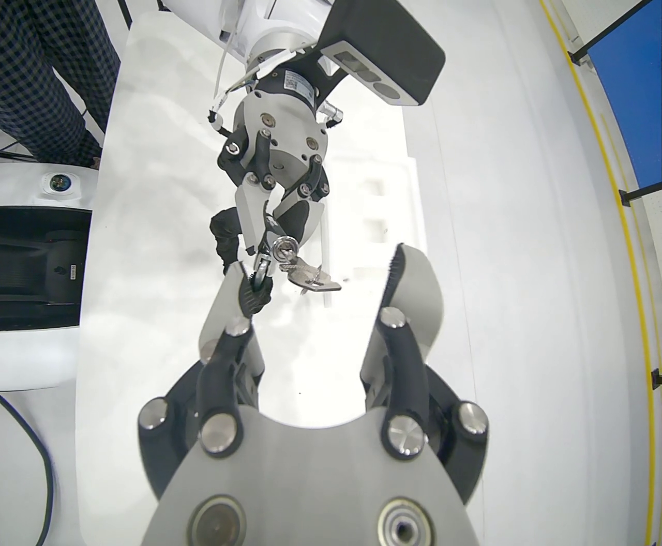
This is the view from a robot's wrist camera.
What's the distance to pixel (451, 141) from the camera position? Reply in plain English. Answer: Pixel (451, 141) is at a depth of 4.5 feet.
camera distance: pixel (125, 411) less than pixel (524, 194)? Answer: yes
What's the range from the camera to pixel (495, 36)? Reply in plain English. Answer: As far as I can tell, pixel (495, 36) is 5.5 feet from the camera.
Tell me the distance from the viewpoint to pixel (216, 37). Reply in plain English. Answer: The camera's distance to pixel (216, 37) comes out to 0.8 feet.
